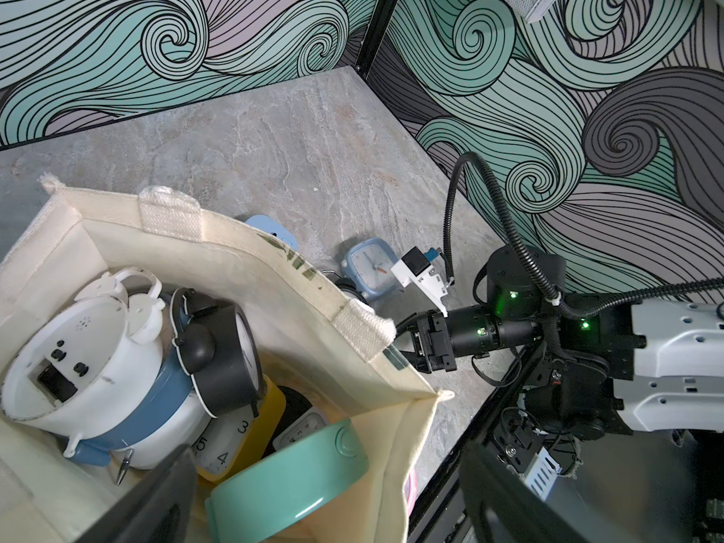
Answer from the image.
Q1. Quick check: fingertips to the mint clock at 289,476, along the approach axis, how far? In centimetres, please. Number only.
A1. 6.6

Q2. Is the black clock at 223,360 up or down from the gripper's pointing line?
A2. down

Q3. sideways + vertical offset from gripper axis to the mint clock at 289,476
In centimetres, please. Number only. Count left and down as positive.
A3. 2.6, 11.7

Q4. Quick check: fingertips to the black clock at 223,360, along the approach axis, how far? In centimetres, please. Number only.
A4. 12.8

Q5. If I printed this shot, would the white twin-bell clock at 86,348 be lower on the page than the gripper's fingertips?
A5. no

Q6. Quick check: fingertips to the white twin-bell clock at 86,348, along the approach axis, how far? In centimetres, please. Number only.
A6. 10.4

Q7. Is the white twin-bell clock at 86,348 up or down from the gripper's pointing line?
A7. down

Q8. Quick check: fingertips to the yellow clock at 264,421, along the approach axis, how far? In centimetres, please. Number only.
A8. 15.1

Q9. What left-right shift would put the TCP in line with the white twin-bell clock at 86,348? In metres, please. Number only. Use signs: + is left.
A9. 0.165

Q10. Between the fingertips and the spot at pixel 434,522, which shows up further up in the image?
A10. the fingertips

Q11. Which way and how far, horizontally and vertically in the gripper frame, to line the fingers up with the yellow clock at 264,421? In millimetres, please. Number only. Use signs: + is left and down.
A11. 64, 170

